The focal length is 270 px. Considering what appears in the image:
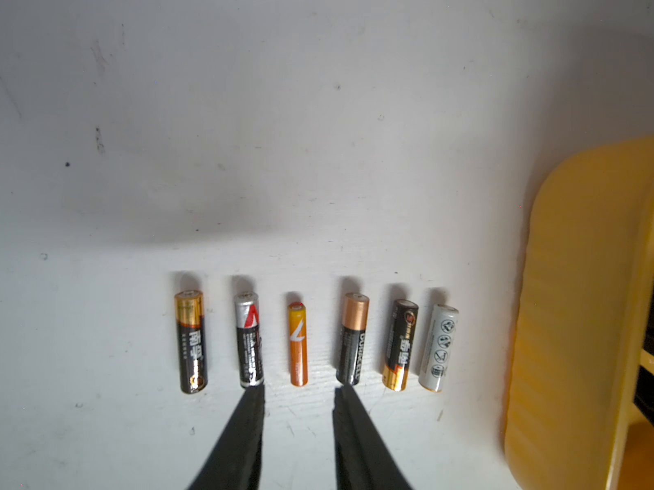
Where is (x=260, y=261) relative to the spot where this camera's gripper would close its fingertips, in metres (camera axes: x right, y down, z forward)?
(-0.028, -0.040, 0.054)

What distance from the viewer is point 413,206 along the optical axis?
167 mm

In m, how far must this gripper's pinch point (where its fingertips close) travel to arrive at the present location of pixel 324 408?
0.090

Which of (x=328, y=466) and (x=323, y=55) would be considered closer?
(x=323, y=55)

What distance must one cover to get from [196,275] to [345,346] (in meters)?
0.090

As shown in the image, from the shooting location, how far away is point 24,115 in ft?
0.372

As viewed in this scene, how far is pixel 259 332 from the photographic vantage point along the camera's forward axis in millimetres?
156

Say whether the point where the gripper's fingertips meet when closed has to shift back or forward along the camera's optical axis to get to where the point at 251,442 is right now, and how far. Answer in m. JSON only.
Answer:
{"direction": "back", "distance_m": 0.022}

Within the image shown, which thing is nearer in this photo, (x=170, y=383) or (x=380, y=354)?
(x=170, y=383)

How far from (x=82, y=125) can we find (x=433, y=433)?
26.7cm

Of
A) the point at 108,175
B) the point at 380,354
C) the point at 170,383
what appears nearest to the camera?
the point at 108,175

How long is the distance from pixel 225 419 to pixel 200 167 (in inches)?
5.35

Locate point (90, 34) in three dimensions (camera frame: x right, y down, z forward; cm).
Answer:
(-11.0, -9.1, 11.5)

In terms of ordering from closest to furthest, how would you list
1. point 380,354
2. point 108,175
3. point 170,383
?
point 108,175 → point 170,383 → point 380,354

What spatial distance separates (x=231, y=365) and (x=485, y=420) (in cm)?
17.9

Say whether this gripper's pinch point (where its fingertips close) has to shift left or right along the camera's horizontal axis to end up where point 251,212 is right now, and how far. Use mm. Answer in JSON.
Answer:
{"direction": "left", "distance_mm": 32}

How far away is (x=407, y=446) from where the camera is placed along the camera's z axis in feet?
0.632

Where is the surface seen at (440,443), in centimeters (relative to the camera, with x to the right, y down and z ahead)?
(7.6, 12.8, 19.9)

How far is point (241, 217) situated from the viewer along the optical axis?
0.472ft

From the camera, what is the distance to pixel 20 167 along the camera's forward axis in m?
0.116

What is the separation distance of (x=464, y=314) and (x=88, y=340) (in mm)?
220

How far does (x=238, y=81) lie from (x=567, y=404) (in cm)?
23.4

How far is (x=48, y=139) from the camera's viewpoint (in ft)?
0.384

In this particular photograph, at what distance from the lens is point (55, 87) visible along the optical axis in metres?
0.115

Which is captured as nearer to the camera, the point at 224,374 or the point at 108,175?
the point at 108,175

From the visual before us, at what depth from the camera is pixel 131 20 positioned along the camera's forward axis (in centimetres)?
11.9

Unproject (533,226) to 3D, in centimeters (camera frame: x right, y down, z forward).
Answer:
(12.8, -1.1, 18.5)
